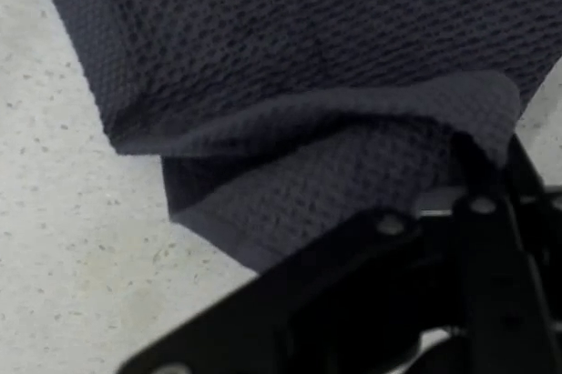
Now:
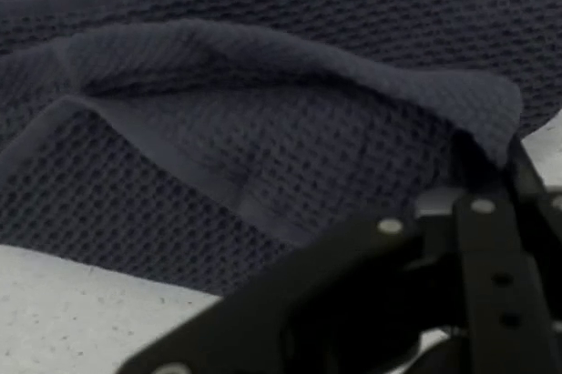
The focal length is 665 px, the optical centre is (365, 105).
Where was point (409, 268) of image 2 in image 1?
on the gripper
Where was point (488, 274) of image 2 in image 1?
on the gripper
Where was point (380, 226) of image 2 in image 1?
on the gripper
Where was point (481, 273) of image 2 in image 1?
on the gripper
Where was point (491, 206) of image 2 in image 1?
on the gripper
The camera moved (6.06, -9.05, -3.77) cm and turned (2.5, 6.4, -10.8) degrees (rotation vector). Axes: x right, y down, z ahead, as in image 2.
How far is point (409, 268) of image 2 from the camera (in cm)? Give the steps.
Same point in image 1: it moves with the camera, so can't triangulate
Depth ~ 11.6 cm
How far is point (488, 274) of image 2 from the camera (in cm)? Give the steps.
Same point in image 1: it moves with the camera, so can't triangulate
Depth ~ 9.9 cm
